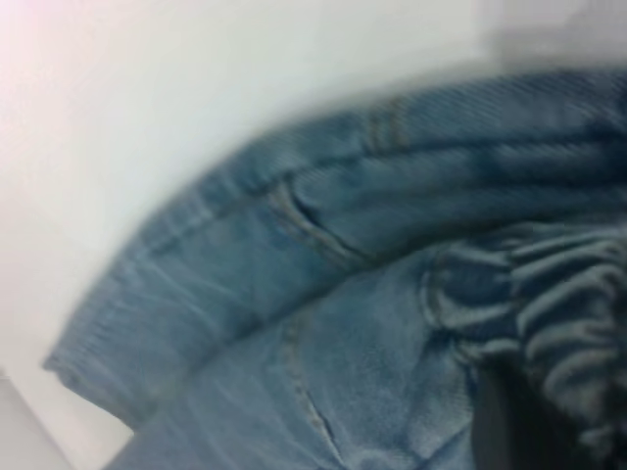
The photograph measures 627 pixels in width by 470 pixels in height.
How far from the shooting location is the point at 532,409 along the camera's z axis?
0.100 metres

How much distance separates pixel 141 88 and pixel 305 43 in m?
0.081

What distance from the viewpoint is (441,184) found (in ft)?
0.621

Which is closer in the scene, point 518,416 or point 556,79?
point 518,416

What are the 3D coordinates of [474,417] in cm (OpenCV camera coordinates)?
(3.3, 3.6, 12.1)

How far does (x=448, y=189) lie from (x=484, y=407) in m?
0.092

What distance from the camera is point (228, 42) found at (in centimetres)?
19.6

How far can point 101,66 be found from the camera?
0.768 ft

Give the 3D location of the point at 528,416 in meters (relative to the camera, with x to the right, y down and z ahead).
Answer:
(0.036, 0.029, 0.097)

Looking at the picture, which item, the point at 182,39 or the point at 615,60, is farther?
the point at 182,39

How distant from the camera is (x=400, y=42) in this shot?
0.167 metres

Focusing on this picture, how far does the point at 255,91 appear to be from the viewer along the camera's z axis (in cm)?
20.4

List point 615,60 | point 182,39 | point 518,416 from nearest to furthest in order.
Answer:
point 518,416
point 615,60
point 182,39

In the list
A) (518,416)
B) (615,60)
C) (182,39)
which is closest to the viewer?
(518,416)

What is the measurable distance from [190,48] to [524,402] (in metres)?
0.160

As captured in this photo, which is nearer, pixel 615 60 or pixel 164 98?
pixel 615 60

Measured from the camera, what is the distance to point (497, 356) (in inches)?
4.82

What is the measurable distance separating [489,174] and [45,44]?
0.597 ft

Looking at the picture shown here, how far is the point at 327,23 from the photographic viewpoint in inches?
6.84

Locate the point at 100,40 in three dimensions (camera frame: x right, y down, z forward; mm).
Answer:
(-78, -75, 225)

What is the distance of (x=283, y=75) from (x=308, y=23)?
0.072 ft

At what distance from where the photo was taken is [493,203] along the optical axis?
0.592ft

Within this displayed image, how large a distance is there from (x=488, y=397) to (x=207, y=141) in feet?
0.521
